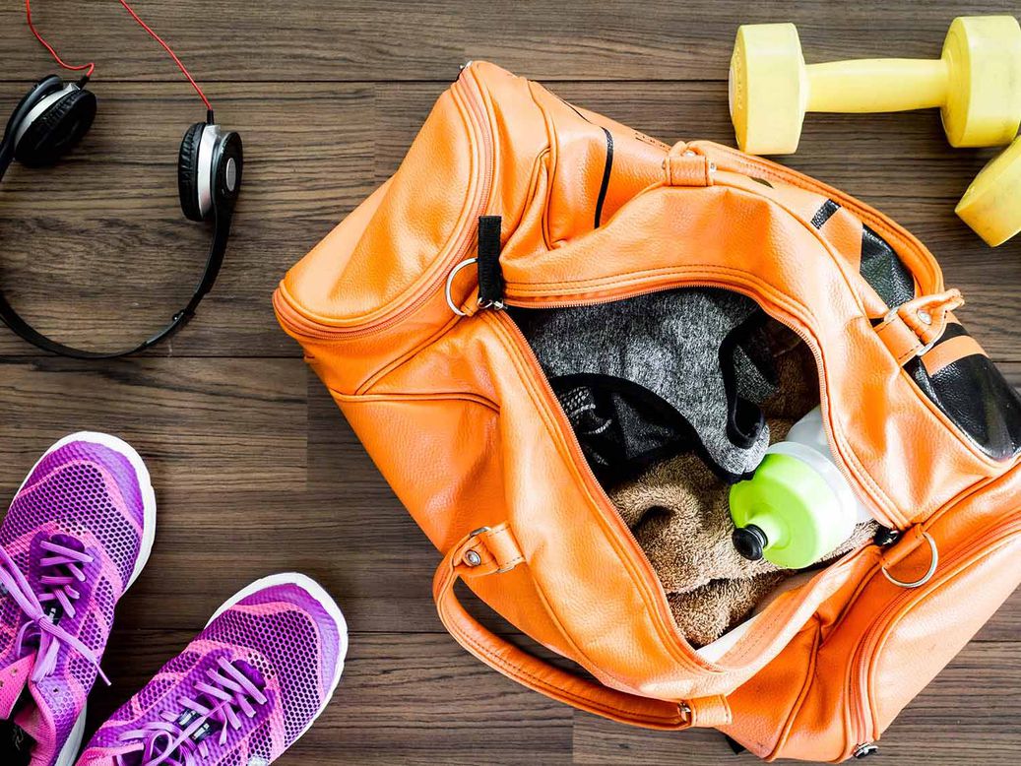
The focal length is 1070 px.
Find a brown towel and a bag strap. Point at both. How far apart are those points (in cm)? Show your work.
Brown towel: pixel (702, 544), depth ≈ 71.9 cm
Bag strap: pixel (537, 670), depth ≈ 74.3 cm
Gap across the image ≈ 14.2 cm
Depth gap = 74.3 - 71.9 = 2.4 cm
Total distance = sqrt(gap across the image^2 + depth gap^2) = sqrt(14.2^2 + 2.4^2) = 14.4 cm
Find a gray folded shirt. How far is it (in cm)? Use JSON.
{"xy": [659, 378], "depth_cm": 70.2}
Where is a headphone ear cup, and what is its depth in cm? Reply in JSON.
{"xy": [190, 172], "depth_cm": 75.5}
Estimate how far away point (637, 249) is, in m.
0.652
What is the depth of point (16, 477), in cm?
82.5
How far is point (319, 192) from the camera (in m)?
0.811
